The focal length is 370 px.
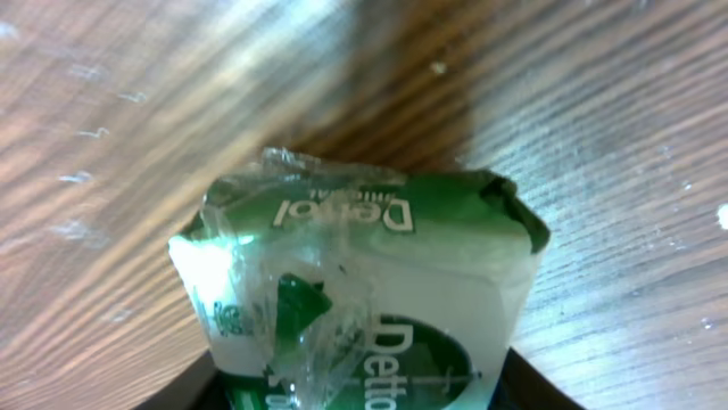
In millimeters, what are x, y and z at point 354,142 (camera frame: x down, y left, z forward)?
(-13, 1, 82)

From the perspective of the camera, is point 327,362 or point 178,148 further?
point 178,148

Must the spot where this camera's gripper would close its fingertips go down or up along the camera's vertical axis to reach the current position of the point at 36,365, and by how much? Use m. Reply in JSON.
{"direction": "down", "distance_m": 0.031}

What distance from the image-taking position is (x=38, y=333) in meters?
0.14

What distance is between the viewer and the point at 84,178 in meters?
0.09

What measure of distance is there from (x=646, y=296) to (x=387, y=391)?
3.32 inches

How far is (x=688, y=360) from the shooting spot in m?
0.12

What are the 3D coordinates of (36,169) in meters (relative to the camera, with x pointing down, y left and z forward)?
(-0.009, 0.083, 0.094)

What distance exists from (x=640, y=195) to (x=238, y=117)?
0.09 metres

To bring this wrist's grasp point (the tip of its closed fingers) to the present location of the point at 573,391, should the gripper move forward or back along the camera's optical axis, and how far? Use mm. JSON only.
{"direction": "forward", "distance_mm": 35}

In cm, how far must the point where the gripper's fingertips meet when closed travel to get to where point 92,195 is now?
8.0

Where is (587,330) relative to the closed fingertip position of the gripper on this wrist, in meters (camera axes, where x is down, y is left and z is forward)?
(0.004, -0.069, 0.017)

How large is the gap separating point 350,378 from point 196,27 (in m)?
0.07

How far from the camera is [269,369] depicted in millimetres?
63

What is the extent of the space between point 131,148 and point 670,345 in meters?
0.16

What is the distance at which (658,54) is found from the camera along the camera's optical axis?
6.7 centimetres

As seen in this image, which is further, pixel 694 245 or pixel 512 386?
pixel 694 245

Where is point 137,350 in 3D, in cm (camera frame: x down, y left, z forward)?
(5.5, 8.4, 13.8)

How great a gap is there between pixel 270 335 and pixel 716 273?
0.11 meters

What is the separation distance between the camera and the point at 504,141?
0.261ft

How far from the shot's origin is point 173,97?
0.08 m

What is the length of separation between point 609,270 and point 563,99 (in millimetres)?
52

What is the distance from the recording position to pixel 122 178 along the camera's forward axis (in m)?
0.09

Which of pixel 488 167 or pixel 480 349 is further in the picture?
pixel 488 167

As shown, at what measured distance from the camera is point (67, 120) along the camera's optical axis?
0.279 feet
